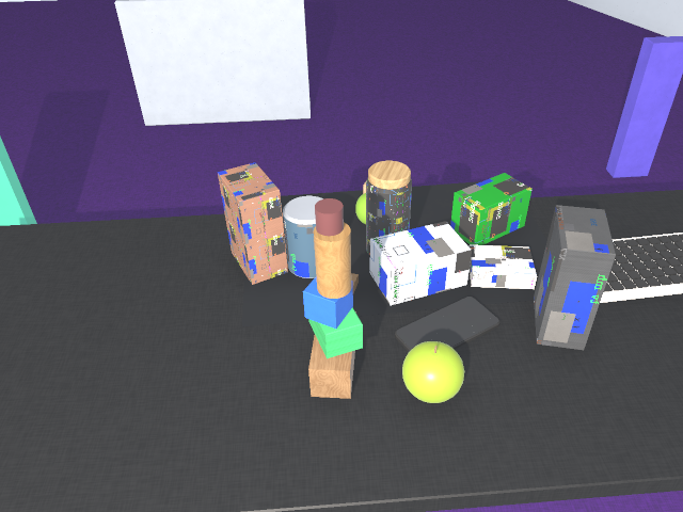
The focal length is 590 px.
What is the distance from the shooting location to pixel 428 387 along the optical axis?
682 mm

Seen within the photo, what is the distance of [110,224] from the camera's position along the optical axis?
3.422ft

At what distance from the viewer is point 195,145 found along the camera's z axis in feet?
9.06

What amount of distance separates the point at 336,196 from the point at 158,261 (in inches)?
13.48

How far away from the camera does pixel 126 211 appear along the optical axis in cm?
233.3

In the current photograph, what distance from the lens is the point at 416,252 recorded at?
33.40 inches

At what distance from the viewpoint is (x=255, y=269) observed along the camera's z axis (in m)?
0.89

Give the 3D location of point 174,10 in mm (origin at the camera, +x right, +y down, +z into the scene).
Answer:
(-738, -1088, 2609)

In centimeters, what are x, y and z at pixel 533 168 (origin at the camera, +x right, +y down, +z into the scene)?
(83.4, -38.3, 253.2)

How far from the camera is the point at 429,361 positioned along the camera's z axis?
0.69 metres

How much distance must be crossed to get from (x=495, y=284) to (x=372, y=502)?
15.46 inches

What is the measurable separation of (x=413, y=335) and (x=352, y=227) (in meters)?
0.28

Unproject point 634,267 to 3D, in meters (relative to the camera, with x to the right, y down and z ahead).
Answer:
(0.451, 0.017, 0.892)

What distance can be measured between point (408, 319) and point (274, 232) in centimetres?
23.4

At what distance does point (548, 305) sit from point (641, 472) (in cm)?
21.6

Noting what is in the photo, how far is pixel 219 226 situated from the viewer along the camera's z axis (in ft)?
3.38

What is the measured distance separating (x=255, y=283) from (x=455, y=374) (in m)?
0.36

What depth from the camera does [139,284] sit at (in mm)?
913
